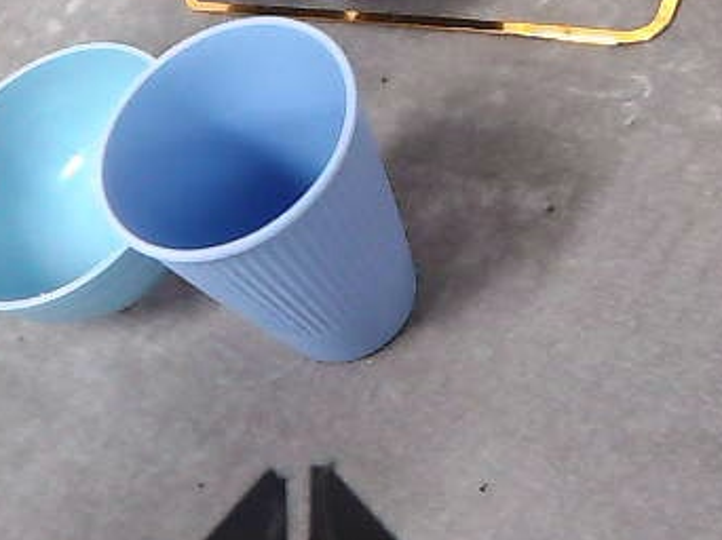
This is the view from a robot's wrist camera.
- Estimate the distance that separates point <568, 389> and point <541, 228>.
A. 91 mm
B. 135 mm
C. 61 mm
D. 41 mm
- C
- quick check: point <146, 279> or point <568, 389> closer to cam?
A. point <146, 279>
B. point <568, 389>
- B
- Tell me the distance from the viewpoint to point <649, 66>.
A. 731 mm
B. 1492 mm
C. 358 mm
- C
- Report the depth value at point <541, 228>.
A. 163 mm
B. 342 mm
- B
